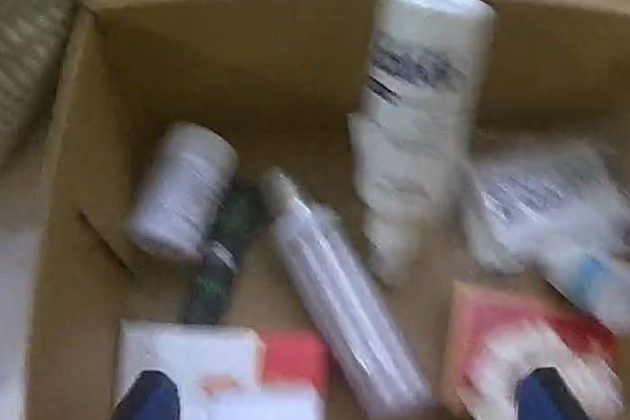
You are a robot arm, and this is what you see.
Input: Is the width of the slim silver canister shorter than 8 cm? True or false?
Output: True
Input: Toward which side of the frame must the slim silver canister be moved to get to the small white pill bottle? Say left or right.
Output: left
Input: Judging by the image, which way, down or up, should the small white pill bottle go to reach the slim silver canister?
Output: down
